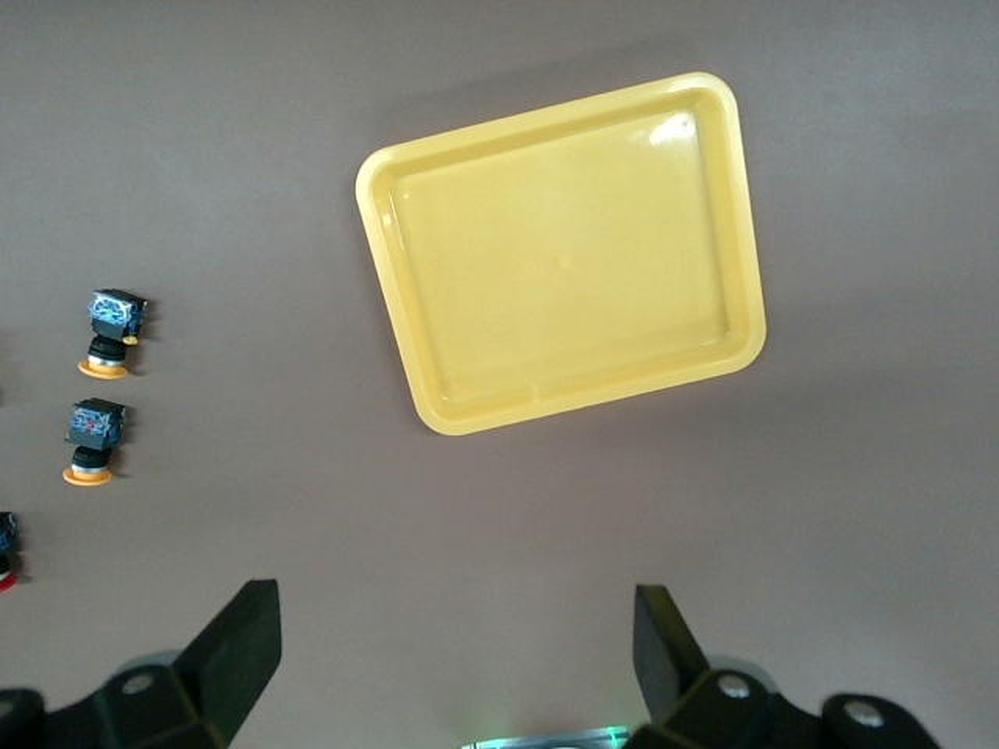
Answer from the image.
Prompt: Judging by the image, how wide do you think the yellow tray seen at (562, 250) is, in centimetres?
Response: Width-wise, the yellow tray seen at (562, 250) comes in at 33.1 cm.

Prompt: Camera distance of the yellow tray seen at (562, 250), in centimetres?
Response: The z-distance from the camera to the yellow tray seen at (562, 250) is 55.6 cm.

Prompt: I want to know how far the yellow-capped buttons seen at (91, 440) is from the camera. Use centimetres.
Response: The depth of the yellow-capped buttons seen at (91, 440) is 56.5 cm.

